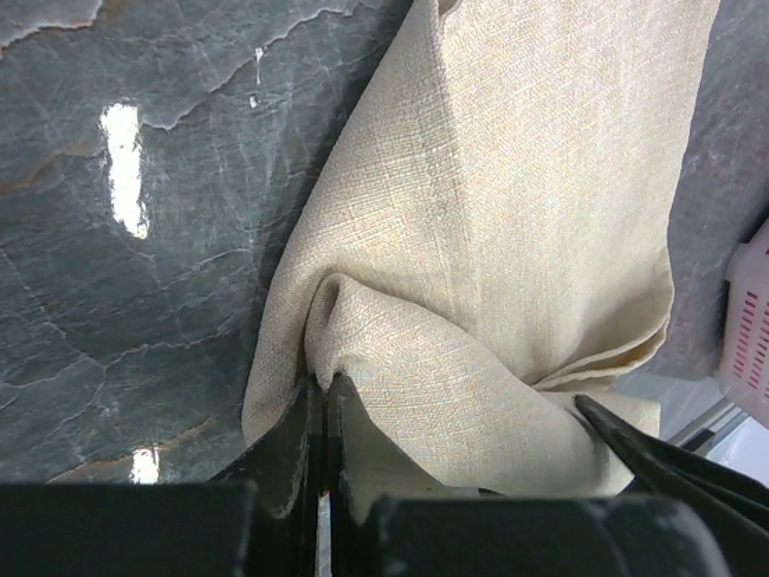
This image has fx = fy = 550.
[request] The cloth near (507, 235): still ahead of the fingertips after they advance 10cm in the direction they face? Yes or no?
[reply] No
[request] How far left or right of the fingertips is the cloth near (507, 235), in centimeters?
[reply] Right: 6.3cm
